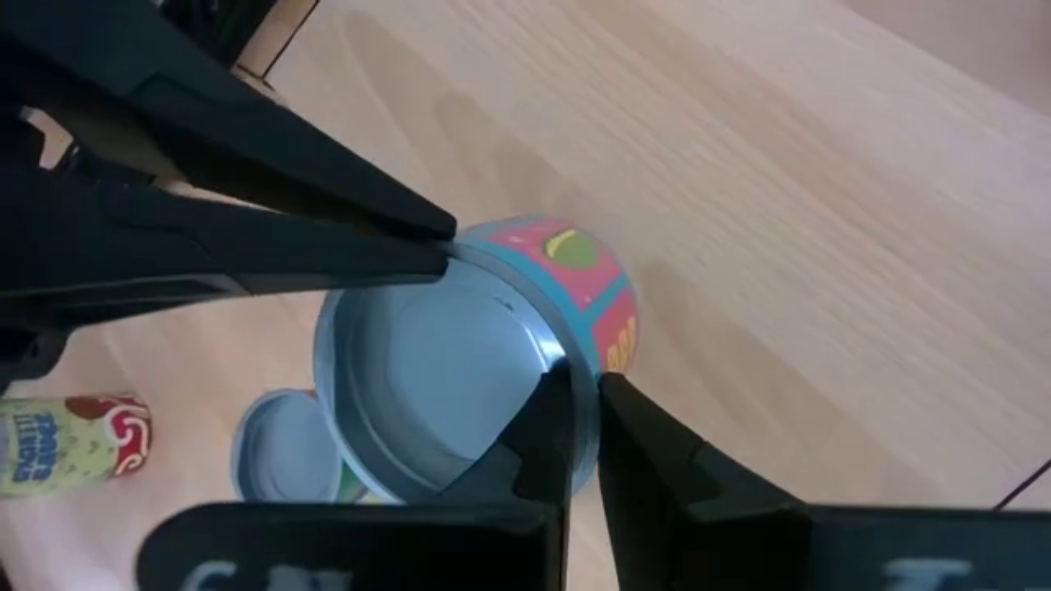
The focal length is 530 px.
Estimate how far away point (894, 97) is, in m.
0.206
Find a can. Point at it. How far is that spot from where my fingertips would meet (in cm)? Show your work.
Where the fingertips would meet: pixel (579, 393), depth ≈ 11.0 cm
Can: pixel (74, 440), depth ≈ 34.1 cm
Ahead = object depth - fingertip depth = 34.1 - 11.0 = 23.1 cm
Right of the fingertips ≈ -30.5 cm
Down from the fingertips ≈ 7.2 cm
Distance = sqrt(ahead^2 + right^2 + down^2) = sqrt(23.1^2 + (-30.5)^2 + 7.2^2) = 38.9 cm
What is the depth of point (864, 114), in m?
0.209
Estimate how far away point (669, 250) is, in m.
0.228
